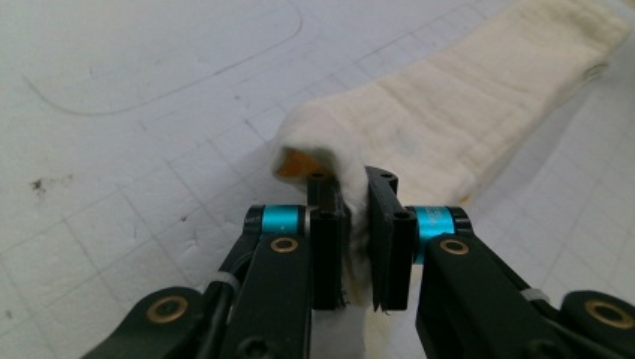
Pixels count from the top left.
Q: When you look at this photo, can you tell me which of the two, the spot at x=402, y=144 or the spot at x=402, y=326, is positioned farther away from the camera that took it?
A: The spot at x=402, y=144.
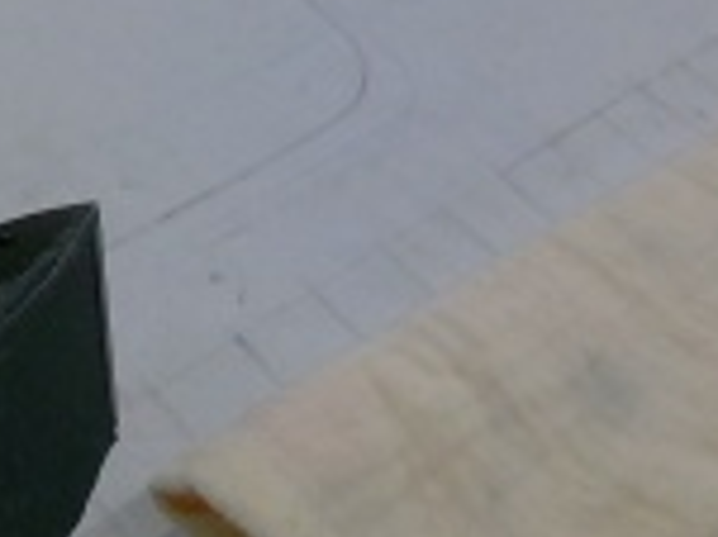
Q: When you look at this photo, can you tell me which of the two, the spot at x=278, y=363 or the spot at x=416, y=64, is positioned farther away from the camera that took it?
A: The spot at x=416, y=64.
